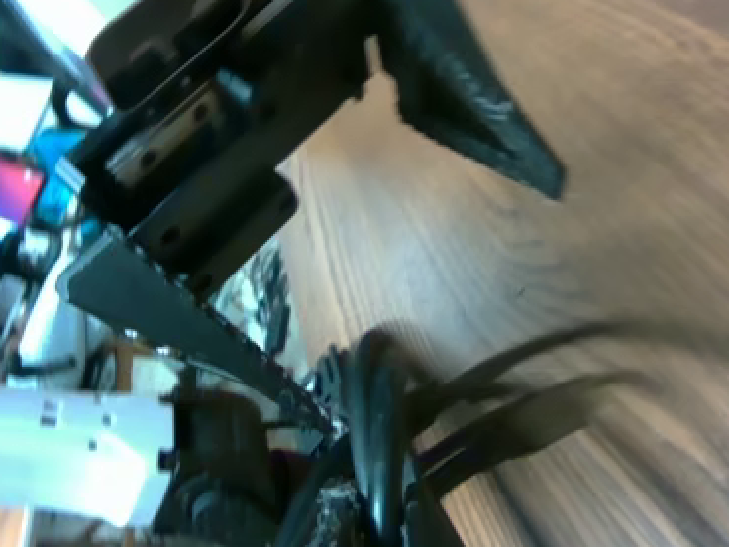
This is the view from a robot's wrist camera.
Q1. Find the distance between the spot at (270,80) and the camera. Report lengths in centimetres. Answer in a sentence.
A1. Measured from the camera, the spot at (270,80) is 18.4 centimetres away.

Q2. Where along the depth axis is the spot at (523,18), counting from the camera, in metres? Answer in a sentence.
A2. From where the picture was taken, the spot at (523,18) is about 0.543 metres away.

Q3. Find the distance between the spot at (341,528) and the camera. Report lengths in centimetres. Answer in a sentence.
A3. From the viewpoint of this photo, the spot at (341,528) is 7.5 centimetres away.

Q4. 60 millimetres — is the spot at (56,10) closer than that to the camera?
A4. no

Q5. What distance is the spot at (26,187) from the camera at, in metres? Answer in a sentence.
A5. The estimated depth of the spot at (26,187) from the camera is 2.376 metres.

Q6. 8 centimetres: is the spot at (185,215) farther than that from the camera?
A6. yes

